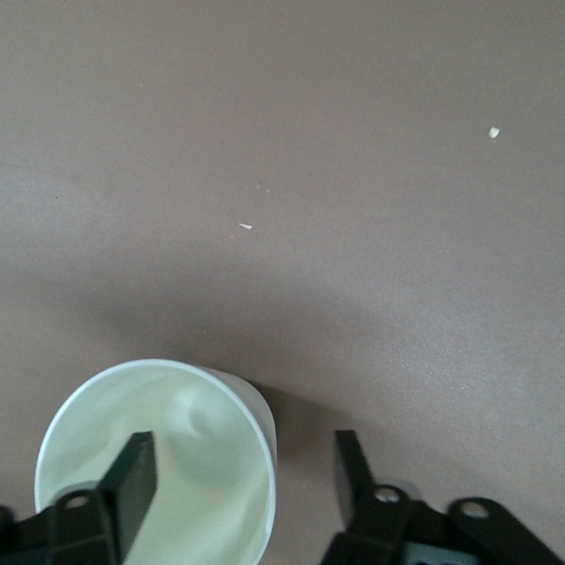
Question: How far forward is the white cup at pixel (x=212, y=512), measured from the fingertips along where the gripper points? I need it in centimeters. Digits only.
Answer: 2.2

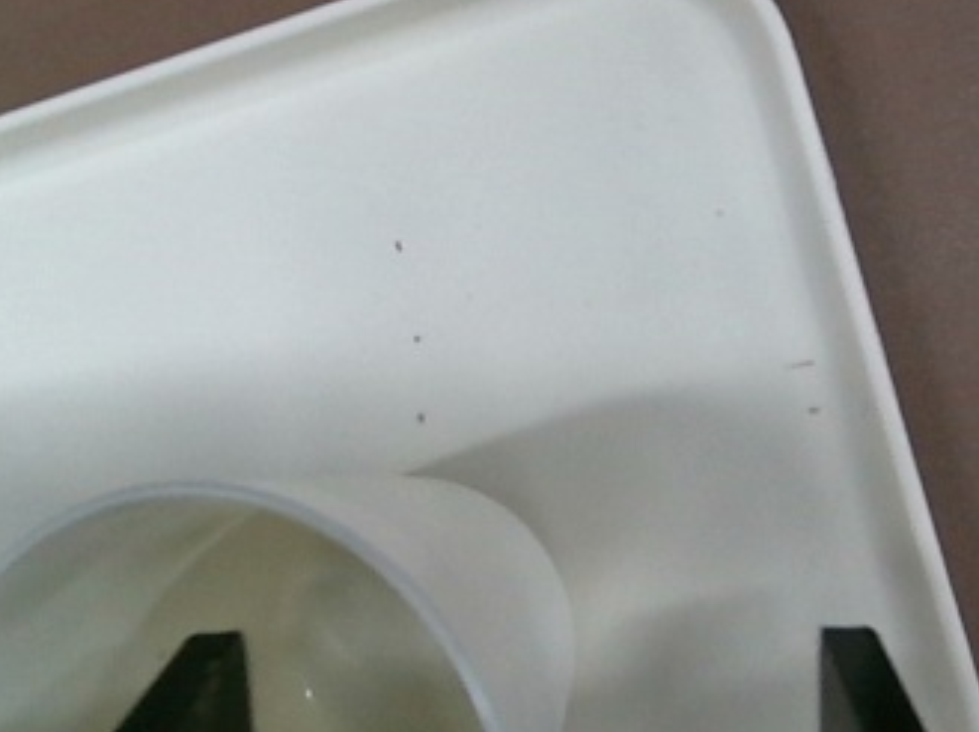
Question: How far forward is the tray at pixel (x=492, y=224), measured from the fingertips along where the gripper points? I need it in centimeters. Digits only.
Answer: 5.8

